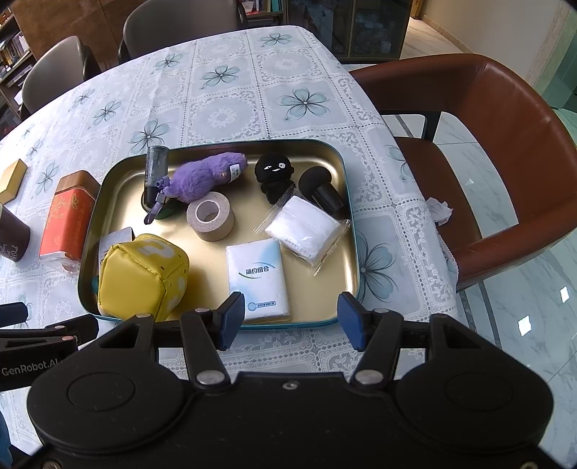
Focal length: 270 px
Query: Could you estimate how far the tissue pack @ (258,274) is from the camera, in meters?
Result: 0.24 meters
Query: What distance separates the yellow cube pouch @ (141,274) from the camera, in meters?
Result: 0.18 meters
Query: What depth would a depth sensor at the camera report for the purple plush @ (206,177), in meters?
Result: 0.28 meters
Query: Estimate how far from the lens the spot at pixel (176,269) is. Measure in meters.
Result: 0.22 meters
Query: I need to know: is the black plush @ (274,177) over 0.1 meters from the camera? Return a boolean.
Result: true
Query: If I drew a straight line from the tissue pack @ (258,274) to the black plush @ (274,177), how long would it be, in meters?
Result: 0.11 meters
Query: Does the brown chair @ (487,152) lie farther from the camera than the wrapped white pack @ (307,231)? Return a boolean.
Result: true
